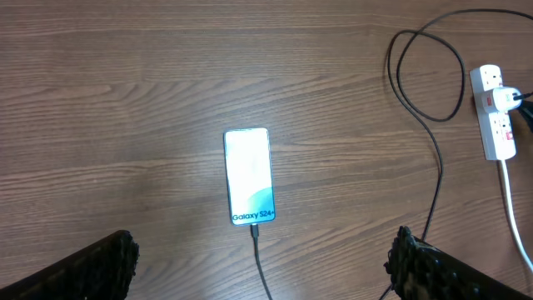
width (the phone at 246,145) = 0.073 m
